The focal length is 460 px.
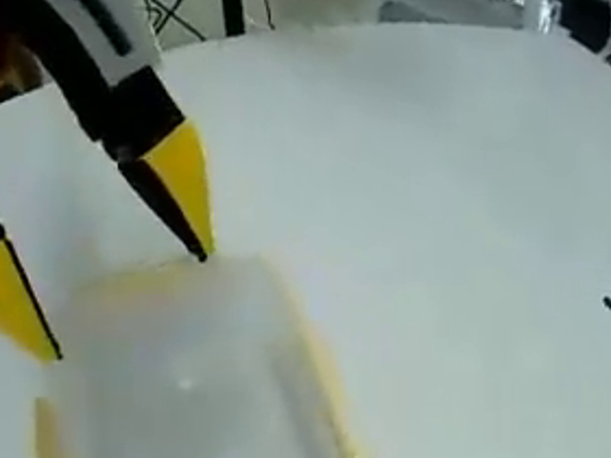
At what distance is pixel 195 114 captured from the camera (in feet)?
1.406

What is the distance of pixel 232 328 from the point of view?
0.260 metres

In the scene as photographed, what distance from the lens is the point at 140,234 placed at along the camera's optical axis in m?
0.310

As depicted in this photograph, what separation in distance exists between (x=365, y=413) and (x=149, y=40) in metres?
0.201

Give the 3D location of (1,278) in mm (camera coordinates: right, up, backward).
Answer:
(-86, -11, -110)

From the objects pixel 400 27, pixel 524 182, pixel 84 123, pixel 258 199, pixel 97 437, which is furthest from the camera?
pixel 400 27

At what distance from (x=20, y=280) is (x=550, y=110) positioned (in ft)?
1.916

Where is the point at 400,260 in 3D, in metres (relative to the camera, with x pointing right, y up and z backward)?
(0.064, -0.019, -0.307)

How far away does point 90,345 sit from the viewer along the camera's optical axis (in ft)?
0.803

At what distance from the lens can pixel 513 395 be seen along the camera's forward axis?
0.794 ft

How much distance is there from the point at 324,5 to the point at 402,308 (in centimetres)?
274.9

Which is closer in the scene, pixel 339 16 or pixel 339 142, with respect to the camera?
pixel 339 142

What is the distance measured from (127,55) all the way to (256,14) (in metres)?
2.446

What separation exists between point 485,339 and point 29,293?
0.251m

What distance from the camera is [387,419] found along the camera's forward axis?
227 mm

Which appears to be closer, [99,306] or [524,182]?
[99,306]

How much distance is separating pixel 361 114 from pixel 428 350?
0.831 ft

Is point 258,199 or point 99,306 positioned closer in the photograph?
point 99,306

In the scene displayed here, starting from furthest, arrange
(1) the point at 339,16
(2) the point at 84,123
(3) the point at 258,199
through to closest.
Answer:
(1) the point at 339,16
(3) the point at 258,199
(2) the point at 84,123

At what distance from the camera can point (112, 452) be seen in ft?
0.657

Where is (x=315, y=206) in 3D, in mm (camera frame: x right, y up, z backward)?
(8, 17, -338)

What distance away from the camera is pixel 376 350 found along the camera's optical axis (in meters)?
0.257

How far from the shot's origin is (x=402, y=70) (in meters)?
0.522
